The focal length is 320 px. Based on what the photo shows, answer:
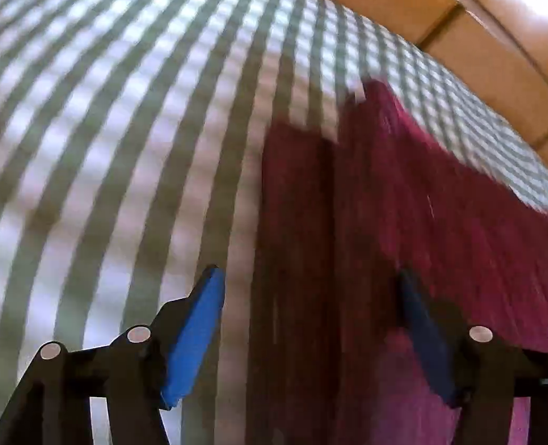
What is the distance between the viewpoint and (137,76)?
0.20 metres

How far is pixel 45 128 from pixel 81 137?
0.086ft

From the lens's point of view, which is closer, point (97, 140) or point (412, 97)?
point (97, 140)

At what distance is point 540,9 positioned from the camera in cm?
29.2

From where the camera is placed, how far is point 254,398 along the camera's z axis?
0.14 metres

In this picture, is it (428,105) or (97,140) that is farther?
(428,105)

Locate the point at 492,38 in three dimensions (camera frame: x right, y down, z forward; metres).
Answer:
(0.341, -0.287, 0.366)

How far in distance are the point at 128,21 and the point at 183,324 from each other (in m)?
0.25

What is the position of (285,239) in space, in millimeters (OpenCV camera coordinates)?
(6, 9, 178)

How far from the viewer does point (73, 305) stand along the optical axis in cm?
12.8

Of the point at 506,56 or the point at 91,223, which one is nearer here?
the point at 91,223

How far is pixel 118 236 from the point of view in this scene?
0.498 ft

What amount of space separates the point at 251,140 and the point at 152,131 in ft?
0.22

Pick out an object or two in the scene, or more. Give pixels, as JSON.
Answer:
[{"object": "dark red garment", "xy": [417, 218]}]

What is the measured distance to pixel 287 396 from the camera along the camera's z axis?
139mm

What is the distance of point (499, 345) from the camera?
6.8 cm

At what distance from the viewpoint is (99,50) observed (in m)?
0.19

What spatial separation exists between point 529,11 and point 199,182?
0.54 meters
